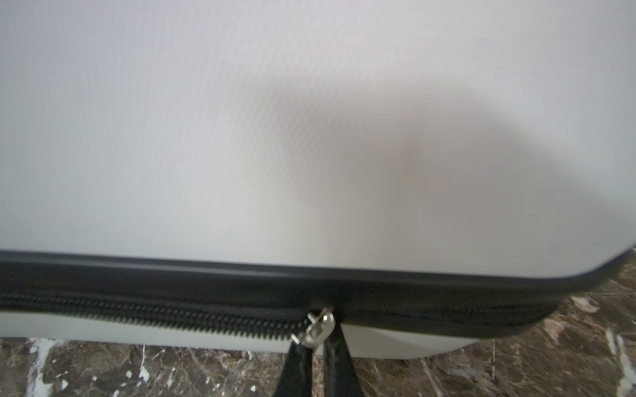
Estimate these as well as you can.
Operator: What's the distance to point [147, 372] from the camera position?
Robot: ~16.2 cm
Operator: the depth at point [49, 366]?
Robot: ~16.7 cm
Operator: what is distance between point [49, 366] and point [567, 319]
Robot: ~37.0 cm
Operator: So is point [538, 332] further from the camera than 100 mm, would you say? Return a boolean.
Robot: true
